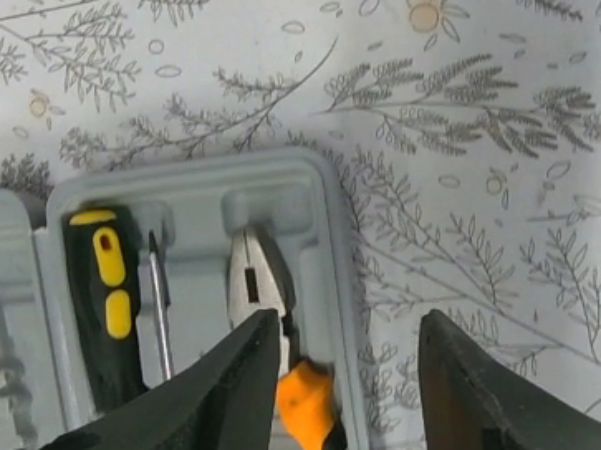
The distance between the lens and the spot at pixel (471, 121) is 237 mm.
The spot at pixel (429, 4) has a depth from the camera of 238 mm.
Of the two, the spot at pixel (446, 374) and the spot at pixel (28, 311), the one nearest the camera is the spot at pixel (446, 374).
